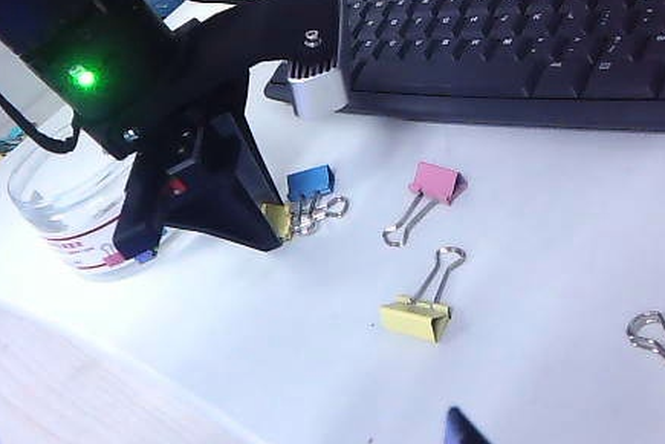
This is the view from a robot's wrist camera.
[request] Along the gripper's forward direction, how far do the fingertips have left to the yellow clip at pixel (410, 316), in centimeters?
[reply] 14.7
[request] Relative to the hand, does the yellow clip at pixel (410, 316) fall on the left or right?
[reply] right
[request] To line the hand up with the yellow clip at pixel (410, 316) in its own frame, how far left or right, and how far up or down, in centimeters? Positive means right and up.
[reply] [5.6, -12.6]
